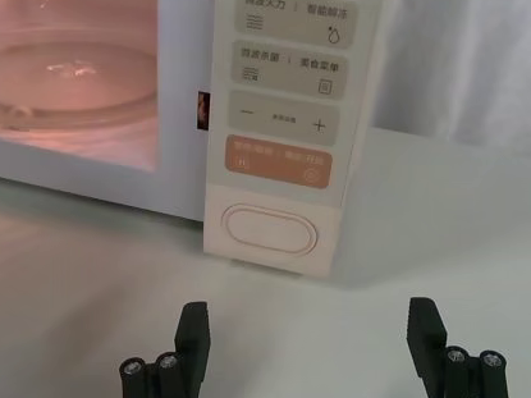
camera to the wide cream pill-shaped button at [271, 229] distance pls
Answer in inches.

About 11.8 in.

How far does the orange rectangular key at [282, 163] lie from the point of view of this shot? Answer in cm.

About 27.8 cm.

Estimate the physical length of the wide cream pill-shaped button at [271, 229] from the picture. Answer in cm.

About 5.8 cm.

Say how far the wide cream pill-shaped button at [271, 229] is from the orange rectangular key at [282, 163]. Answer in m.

About 0.046 m.

